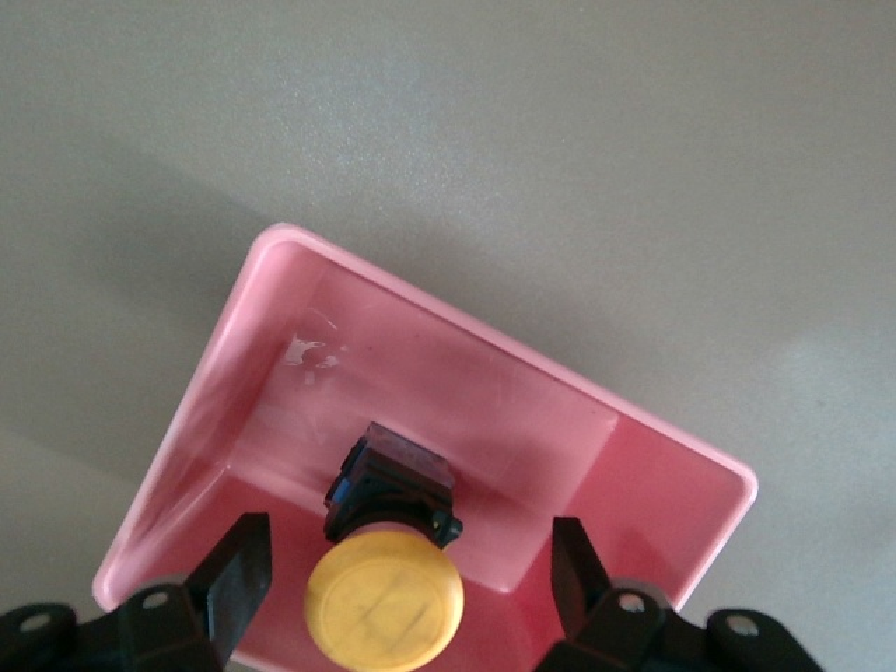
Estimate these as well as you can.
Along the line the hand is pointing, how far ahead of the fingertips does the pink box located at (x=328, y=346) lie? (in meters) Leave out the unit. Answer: 0.038
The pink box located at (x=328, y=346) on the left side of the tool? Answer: Yes
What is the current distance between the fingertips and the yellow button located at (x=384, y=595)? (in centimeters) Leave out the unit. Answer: 3.6
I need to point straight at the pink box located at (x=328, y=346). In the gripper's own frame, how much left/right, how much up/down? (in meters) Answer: left by 0.033, up by 0.053
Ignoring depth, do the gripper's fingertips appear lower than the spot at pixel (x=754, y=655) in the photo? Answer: No
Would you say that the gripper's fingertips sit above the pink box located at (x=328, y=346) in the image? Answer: No
